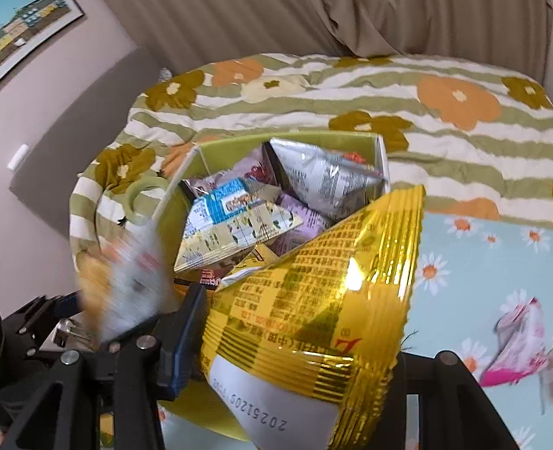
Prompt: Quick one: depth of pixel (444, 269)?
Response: 10.9 inches.

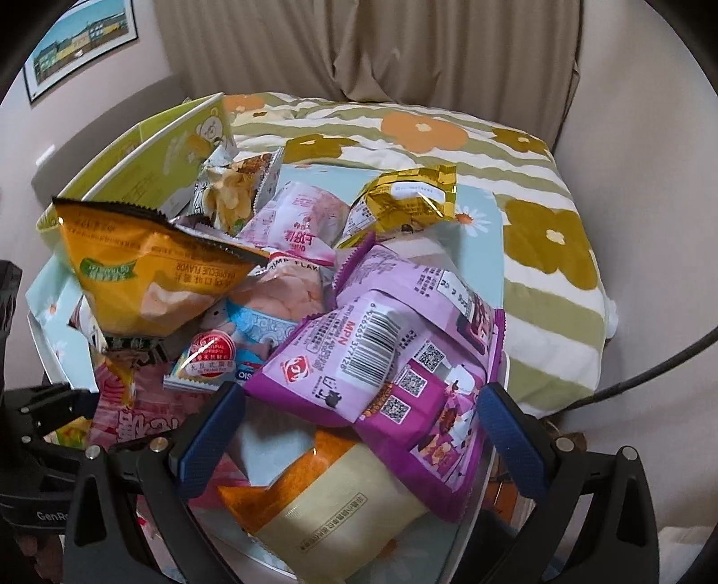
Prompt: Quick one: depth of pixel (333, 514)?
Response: 3.8 inches.

